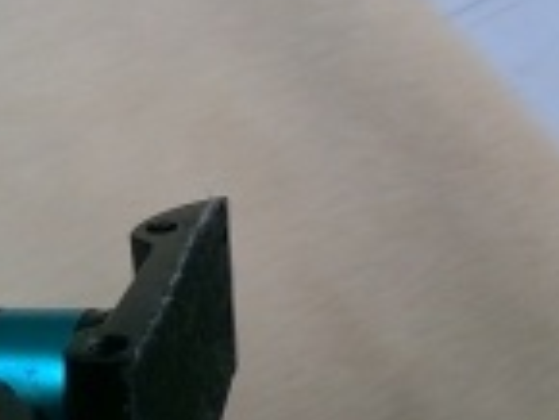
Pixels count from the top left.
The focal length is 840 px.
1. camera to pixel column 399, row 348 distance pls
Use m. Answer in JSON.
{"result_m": 0.157}
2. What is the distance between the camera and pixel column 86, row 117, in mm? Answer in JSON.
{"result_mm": 194}
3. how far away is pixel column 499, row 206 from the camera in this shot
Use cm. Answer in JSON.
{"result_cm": 17.0}
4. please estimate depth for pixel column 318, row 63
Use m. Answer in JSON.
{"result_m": 0.194}
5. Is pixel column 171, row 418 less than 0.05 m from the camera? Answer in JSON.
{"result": false}
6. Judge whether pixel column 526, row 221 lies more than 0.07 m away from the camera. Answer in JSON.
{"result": true}
